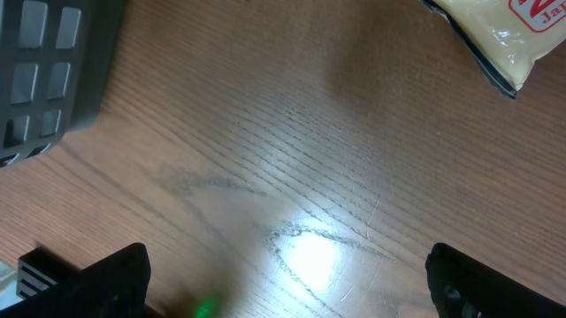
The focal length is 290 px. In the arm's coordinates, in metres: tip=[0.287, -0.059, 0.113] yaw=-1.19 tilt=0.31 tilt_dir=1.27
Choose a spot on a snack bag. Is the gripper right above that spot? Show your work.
Snack bag: at (511, 30)
Spot straight below the gripper: (323, 163)
Gap right in the image ~ 0.087 m
Gap up in the image ~ 0.082 m
Image right, in the arm's axes = (cos(yaw), sin(yaw)) = (cos(-1.19), sin(-1.19)) = (0.372, -0.928)
Image up, in the arm's axes = (-sin(yaw), cos(yaw)) = (0.928, 0.372)
Move = gap right * image right + gap up * image up = 0.087 * (0.372, -0.928) + 0.082 * (0.928, 0.372) = (0.108, -0.050) m
New position = tip + move = (0.287, -0.059) + (0.108, -0.050) = (0.395, -0.109) m
Length of the move = sqrt(0.108**2 + (-0.050)**2) = 0.119 m
Lined up (within 0.02 m)? 0.119 >= 0.02, so no
